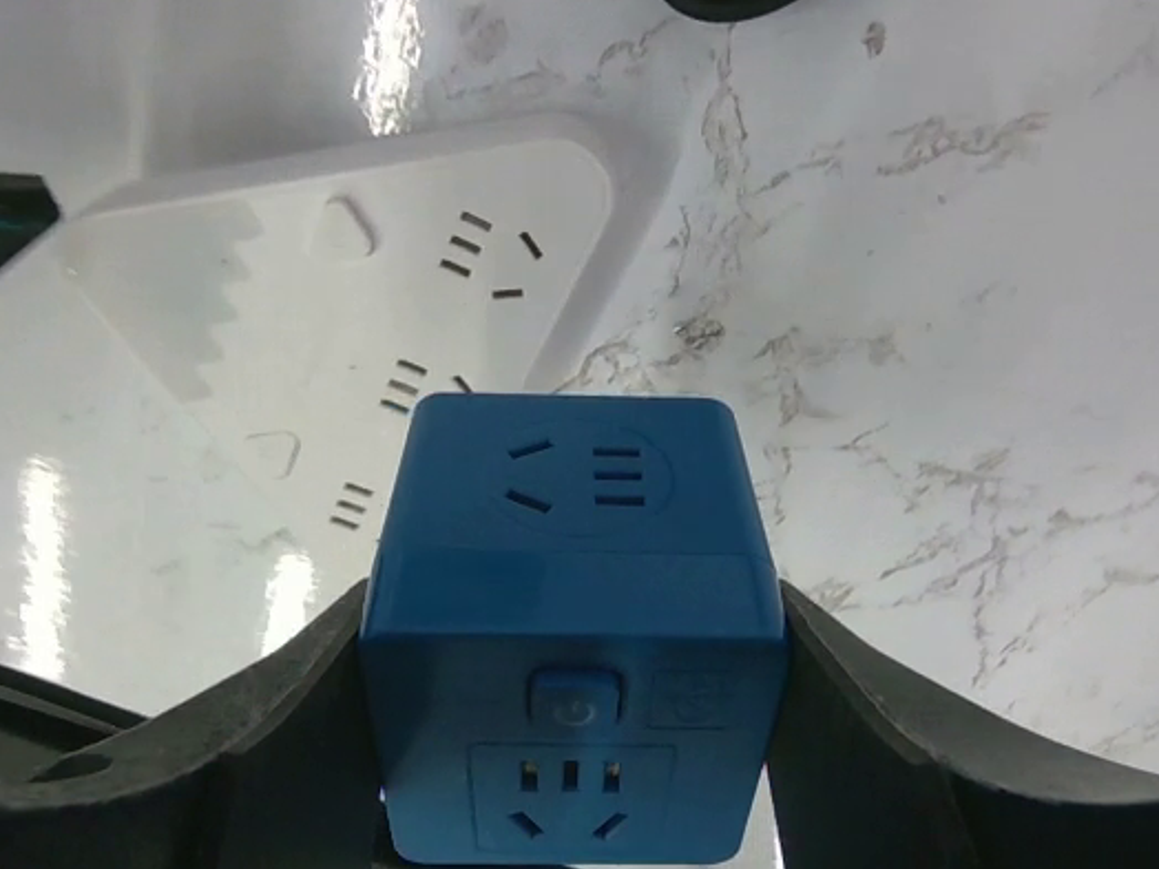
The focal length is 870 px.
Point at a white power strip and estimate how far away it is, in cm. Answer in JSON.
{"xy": [328, 326], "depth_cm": 21.8}
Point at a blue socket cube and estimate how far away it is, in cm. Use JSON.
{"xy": [576, 613], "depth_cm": 11.8}
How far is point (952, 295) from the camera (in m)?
0.231
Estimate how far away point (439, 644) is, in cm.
11.5
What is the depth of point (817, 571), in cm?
27.5
